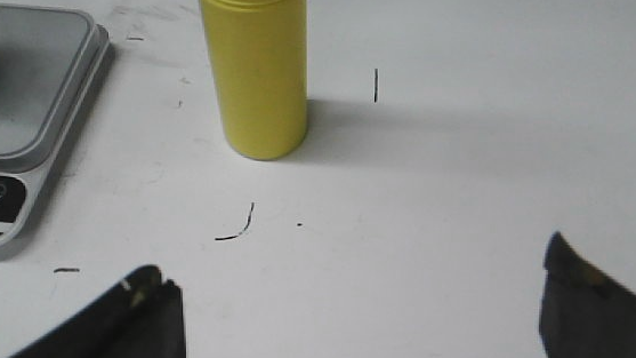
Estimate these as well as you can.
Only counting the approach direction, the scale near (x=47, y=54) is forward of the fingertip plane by 0.311 metres.
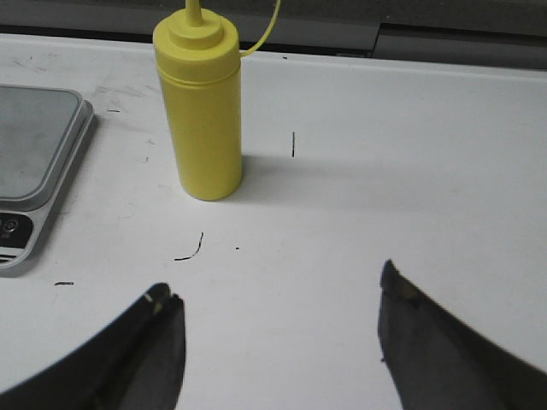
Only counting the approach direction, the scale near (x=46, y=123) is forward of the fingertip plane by 0.312 metres.
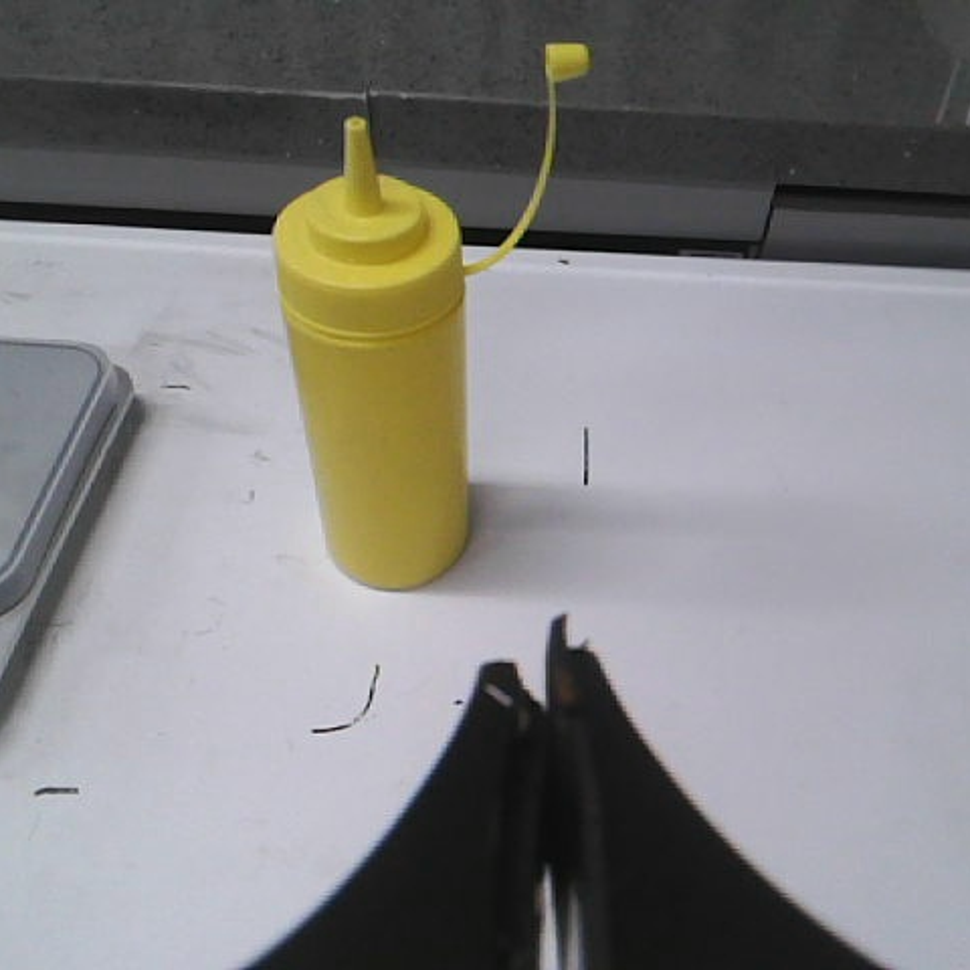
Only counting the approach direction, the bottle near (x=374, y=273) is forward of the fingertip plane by 0.209 metres.
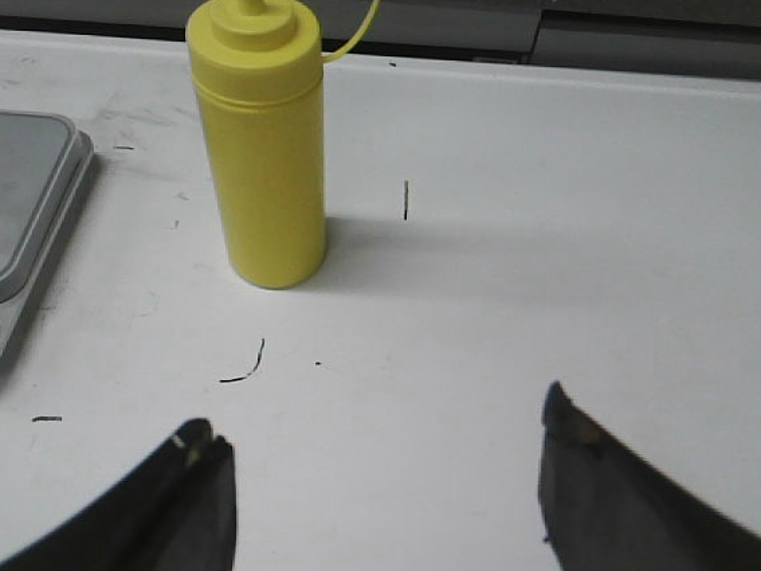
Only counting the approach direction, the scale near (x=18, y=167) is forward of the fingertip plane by 0.313 metres.
